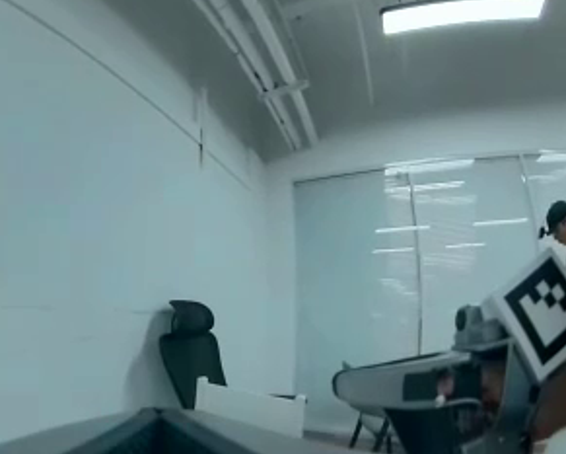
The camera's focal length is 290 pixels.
<question>Can you tell how far the surface at (236,199) is from the camera in m? Digits only.</question>
<answer>2.37</answer>
<question>Distance between the surface at (283,100) and the surface at (107,73) please
(in m) Digits only.</question>
<answer>1.71</answer>
<question>The surface at (236,73) — depth in m? Digits only.</question>
<answer>2.94</answer>
<question>What's the length of the vector from the surface at (246,289) to the surface at (236,199) in m? Digits only.</question>
<answer>0.72</answer>
<question>Depth of the surface at (246,289) from the viewer in m? Digits only.</question>
<answer>2.32</answer>
